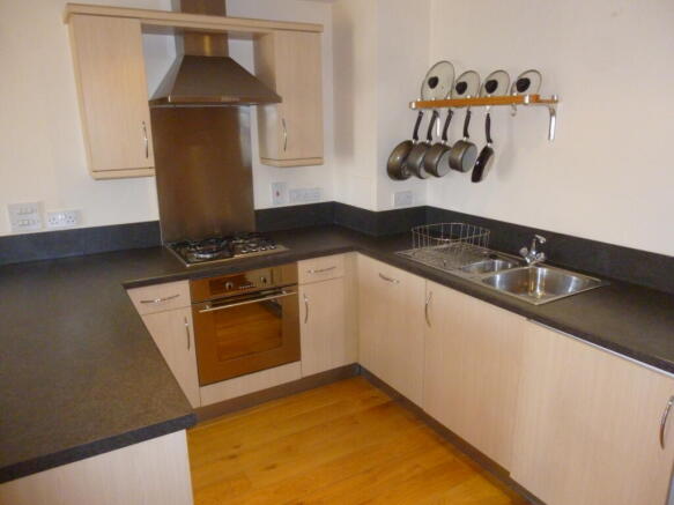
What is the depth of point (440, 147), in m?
2.65
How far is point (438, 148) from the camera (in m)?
2.65
